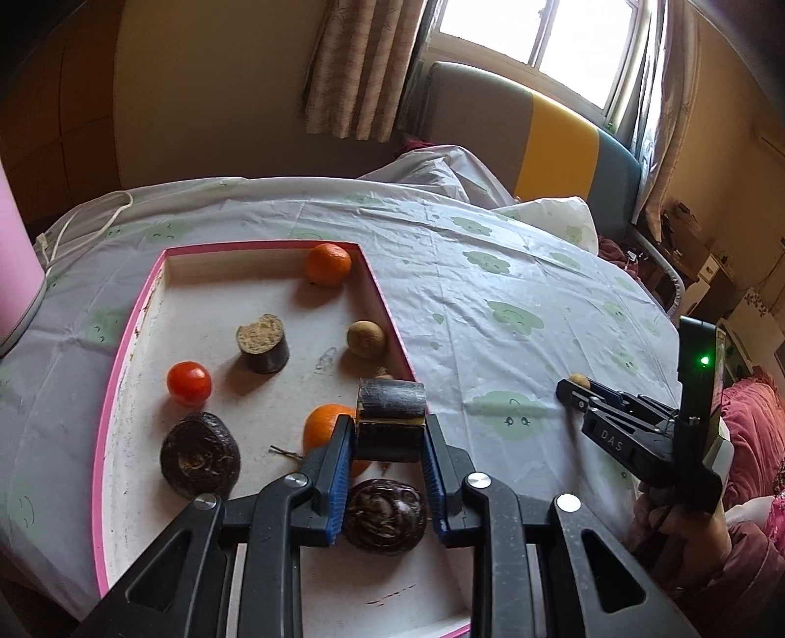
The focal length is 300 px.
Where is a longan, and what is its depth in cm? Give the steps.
Position in the image: (367, 339)
Edges: (346, 339), (387, 342)
Apparent size = sqrt((387 - 346)^2 + (342 - 339)^2) = 41 px
Actual size: about 2.8 cm
Distance from the camera = focal length * actual size / apparent size = 300 * 2.8 / 41 = 20.5 cm
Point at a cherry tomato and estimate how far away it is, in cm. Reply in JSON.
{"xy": [189, 384], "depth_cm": 14.6}
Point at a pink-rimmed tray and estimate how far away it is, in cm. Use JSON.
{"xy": [133, 324], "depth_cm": 15.6}
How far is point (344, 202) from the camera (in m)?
0.376
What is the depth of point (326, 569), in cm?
12.0
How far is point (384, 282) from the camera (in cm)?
28.7
